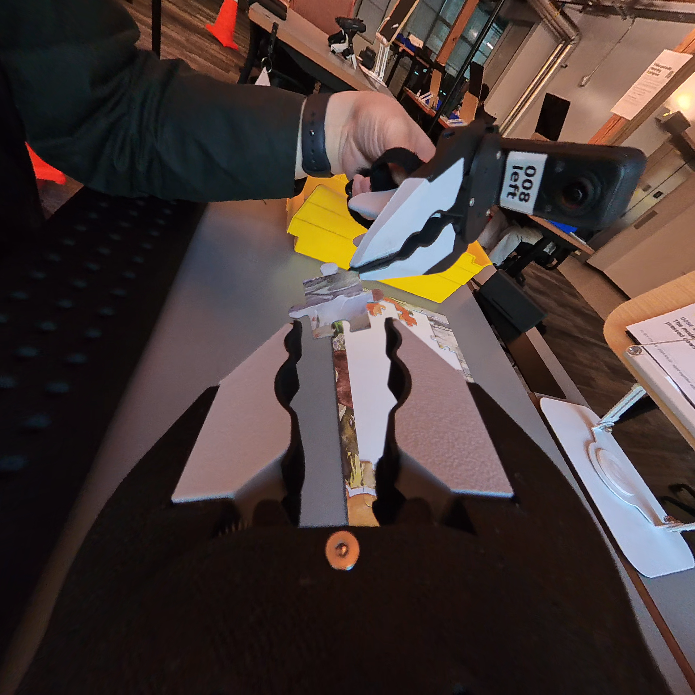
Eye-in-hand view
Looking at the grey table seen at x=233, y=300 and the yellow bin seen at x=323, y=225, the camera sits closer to the grey table.
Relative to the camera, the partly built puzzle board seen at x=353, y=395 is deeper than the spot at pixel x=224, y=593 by 25.1 cm.
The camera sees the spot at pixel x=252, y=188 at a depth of 29.2 cm.
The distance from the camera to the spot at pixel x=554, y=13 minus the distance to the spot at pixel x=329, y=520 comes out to 459.4 cm.
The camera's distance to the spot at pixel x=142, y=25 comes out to 280.9 cm.
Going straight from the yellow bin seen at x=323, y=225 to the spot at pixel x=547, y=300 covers 387.6 cm.
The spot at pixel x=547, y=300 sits 341.0 cm from the camera.
